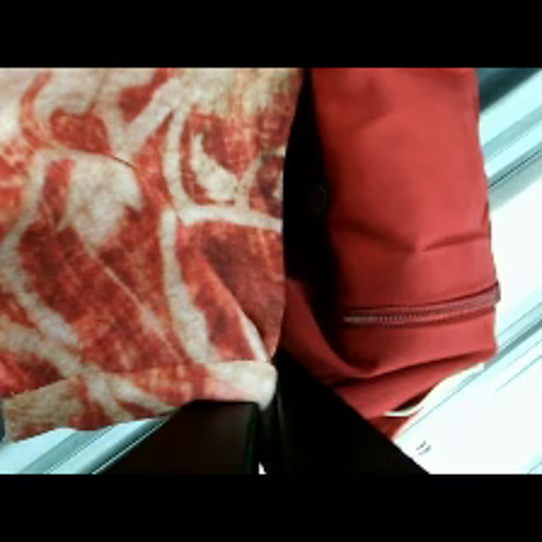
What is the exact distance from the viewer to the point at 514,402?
1.141 ft

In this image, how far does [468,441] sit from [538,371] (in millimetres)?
59

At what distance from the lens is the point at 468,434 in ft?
1.118

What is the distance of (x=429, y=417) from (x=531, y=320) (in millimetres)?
81

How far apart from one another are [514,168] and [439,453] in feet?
0.541

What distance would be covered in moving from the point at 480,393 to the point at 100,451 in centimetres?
21.3

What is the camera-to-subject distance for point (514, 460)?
14.35 inches

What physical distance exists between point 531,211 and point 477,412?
0.392ft

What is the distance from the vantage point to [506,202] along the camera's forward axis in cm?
29.1

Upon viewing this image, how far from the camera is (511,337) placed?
32.7cm

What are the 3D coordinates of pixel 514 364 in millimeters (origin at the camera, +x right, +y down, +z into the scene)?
(151, 49, 336)

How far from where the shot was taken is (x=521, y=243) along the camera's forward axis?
0.305m

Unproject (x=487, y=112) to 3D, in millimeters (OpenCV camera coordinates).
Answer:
(108, -78, 269)

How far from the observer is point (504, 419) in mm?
349

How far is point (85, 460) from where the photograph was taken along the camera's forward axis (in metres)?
0.256

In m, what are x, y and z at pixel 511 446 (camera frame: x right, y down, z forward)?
(0.160, 0.103, 0.359)

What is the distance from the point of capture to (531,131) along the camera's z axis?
0.926 feet

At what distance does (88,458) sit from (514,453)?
0.854 feet
